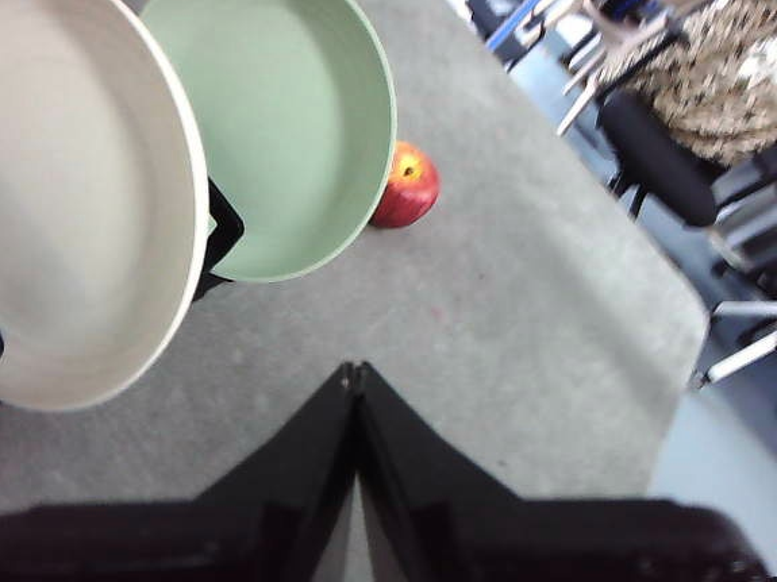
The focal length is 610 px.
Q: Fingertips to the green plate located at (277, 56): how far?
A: 12.1 in, roughly.
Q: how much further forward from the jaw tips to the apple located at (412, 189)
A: Around 16.0 in forward.
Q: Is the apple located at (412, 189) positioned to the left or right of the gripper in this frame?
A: right
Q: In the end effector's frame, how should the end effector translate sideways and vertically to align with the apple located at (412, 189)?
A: It's 1.9 in right and 2.2 in down in the gripper's frame.
